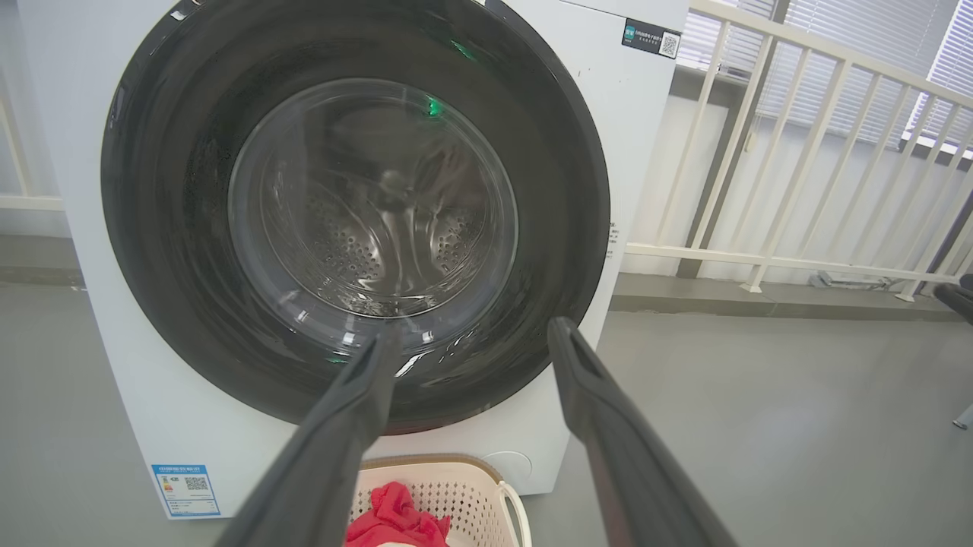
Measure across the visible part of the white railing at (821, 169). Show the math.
Actual size ≈ 91.8 cm
Endpoints: (796, 268), (852, 50)
Size in the image = √((852 - 796)² + (268 - 50)²) = 225 px
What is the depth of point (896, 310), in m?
1.764
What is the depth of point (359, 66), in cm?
31.8
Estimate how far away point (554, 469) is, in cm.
62.0
